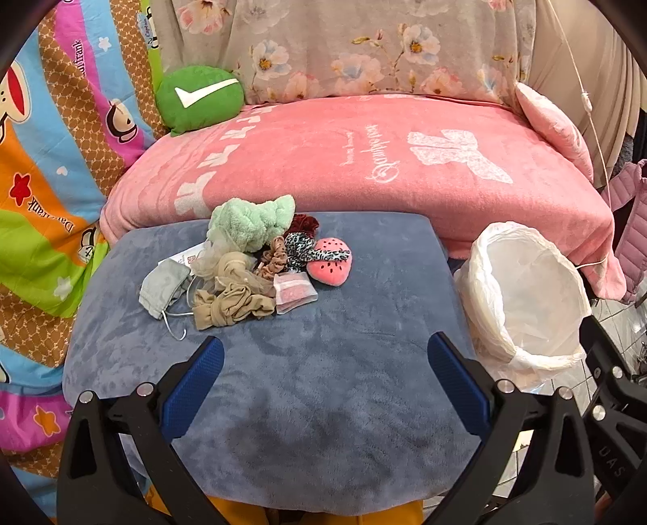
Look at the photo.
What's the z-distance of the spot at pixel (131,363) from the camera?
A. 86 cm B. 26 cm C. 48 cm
B. 26 cm
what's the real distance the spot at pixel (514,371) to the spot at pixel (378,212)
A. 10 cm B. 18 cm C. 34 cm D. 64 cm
C. 34 cm
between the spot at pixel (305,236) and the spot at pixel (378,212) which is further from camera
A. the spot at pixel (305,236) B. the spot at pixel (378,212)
B. the spot at pixel (378,212)
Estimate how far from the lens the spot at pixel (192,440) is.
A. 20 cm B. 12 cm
A. 20 cm
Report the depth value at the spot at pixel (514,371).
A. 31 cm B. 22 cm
B. 22 cm
